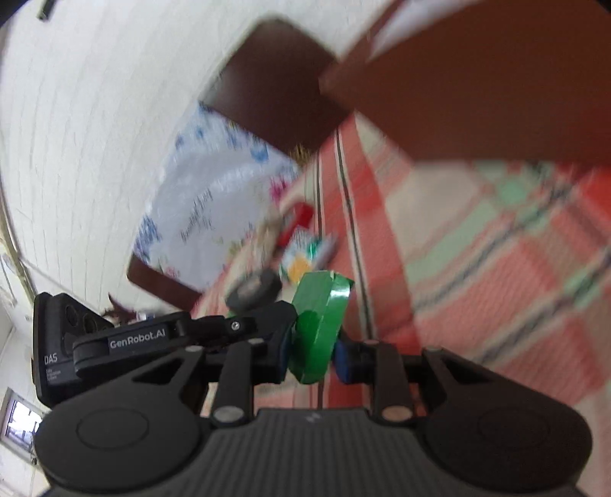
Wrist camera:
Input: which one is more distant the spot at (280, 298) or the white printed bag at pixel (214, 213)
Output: white printed bag at pixel (214, 213)
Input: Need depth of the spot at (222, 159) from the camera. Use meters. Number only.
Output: 0.488
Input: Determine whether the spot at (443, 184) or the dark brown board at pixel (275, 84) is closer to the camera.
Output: spot at (443, 184)
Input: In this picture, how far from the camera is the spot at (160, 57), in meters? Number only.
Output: 0.357
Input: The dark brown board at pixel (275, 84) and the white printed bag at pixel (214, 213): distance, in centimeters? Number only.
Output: 29.8
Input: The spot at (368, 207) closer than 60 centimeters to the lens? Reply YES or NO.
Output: YES.
